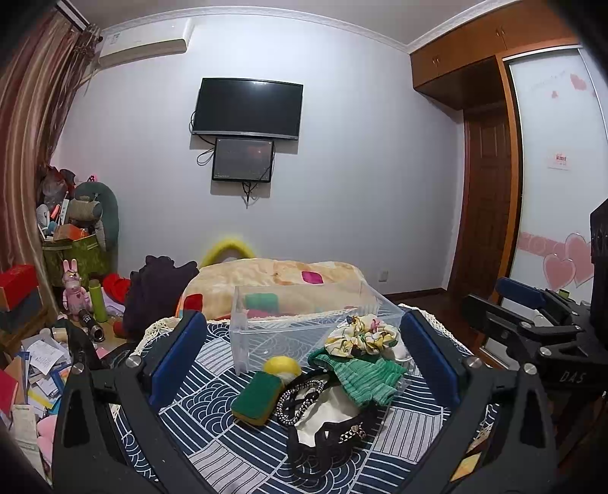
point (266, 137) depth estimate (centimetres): 142.5
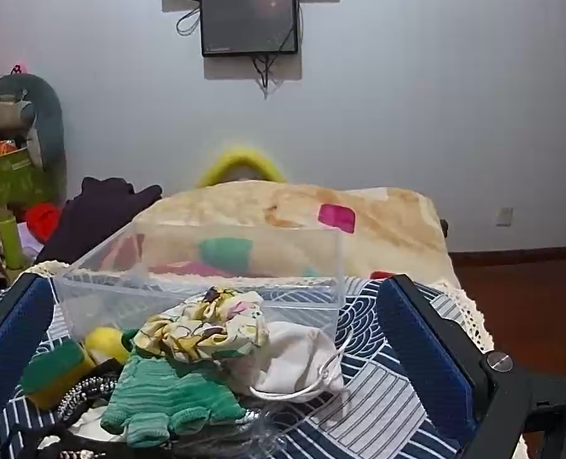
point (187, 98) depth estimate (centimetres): 156.2
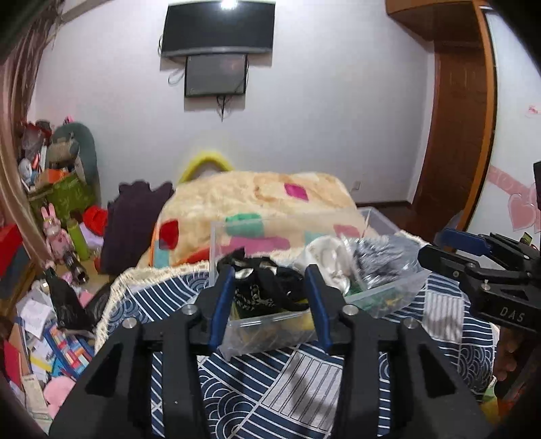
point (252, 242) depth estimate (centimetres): 29.7
